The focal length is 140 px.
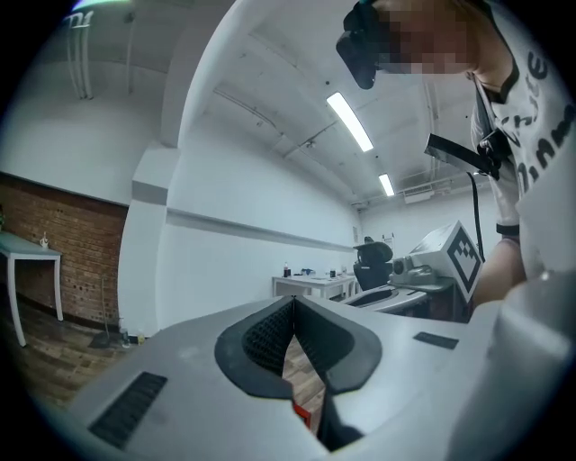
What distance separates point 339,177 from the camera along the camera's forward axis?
323.7 cm

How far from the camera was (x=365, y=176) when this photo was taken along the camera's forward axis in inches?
133.83

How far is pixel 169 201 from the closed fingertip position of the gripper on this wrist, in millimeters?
1795

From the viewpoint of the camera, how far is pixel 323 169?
3.035 meters

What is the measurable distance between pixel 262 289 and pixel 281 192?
169.2cm

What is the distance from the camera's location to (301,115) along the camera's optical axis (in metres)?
1.901

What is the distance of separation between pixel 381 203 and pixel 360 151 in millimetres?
2735

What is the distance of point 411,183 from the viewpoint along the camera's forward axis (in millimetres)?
3352

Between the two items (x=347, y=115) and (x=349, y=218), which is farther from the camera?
(x=349, y=218)

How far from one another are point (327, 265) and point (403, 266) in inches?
128.65

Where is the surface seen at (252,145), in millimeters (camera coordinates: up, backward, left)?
(1475, -2122, 678)

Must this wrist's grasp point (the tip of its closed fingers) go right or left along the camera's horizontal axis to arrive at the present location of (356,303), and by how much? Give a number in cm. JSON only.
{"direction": "right", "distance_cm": 7.8}

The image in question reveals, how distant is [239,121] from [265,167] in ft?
2.976

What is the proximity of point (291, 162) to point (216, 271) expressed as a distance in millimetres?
2485

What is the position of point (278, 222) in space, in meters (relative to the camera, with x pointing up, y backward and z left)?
(0.112, -2.282, 0.213)

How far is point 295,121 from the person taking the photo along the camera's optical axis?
2002 mm

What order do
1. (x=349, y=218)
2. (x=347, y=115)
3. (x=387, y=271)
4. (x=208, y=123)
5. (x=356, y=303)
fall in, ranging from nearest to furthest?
(x=356, y=303) < (x=387, y=271) < (x=347, y=115) < (x=208, y=123) < (x=349, y=218)

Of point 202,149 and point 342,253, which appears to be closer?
point 202,149

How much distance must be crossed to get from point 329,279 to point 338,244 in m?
2.001

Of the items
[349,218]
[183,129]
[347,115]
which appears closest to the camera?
[183,129]

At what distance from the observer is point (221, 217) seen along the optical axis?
5.377 feet

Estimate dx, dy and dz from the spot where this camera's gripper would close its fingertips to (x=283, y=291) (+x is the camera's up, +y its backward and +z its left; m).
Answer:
(-1.020, -2.133, 0.134)

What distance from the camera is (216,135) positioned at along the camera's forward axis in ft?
5.510

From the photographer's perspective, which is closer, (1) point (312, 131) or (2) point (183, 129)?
(2) point (183, 129)

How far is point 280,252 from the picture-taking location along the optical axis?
2354mm

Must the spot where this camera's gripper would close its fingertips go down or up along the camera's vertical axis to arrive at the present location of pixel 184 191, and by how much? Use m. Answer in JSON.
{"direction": "up", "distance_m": 0.506}

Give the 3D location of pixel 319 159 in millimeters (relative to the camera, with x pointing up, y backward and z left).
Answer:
(1559, -2821, -641)
